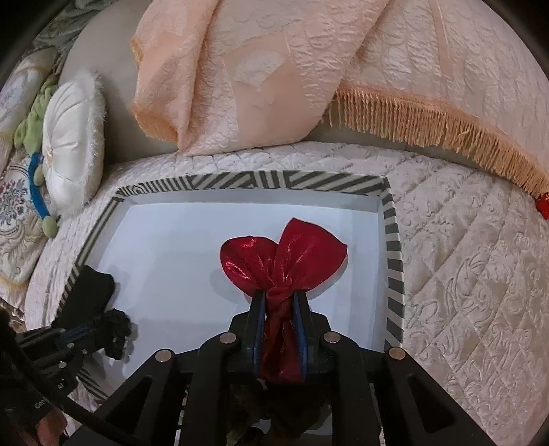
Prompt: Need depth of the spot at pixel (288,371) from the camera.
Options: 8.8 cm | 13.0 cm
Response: 8.8 cm

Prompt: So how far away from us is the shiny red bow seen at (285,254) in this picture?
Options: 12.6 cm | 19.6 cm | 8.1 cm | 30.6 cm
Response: 12.6 cm

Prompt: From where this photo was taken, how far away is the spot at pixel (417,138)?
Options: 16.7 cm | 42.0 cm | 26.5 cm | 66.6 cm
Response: 16.7 cm

